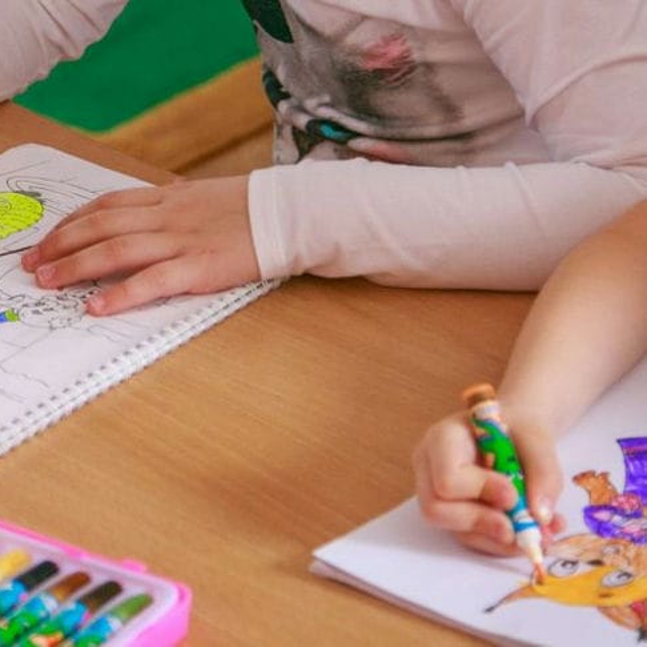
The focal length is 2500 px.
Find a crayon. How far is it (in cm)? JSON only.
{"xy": [505, 466], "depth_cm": 115.7}
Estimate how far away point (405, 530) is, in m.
1.173
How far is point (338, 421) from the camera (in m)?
1.252
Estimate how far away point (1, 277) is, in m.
1.368
